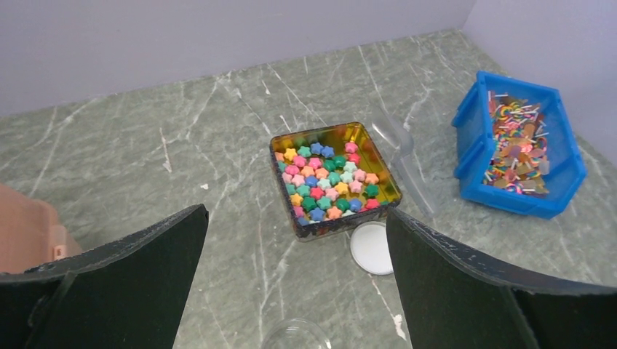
- What's the extra depth of the point at (179,61) beyond the point at (153,231), in millimeters?
- Around 514 mm.
- What's the extra depth of the point at (465,47) beyond the point at (217,210), in millimeters?
- Around 337 mm.
- how far is it the point at (383,174) to the point at (465,47)
Answer in millimeters.
- Around 548 mm.
- Are the camera and the point at (207,189) more than 820 mm apart? (yes/no)
- No.
- Tell me the distance from the camera to the point at (383,174). Answer in millimeters.
- Around 521 mm.
- Tell me how far it is between the point at (430,193) and the point at (217,210). Answer in millimeters.
- Around 366 mm.
- What is the depth value of the point at (430,193), in millimeters?
- Around 555 mm.
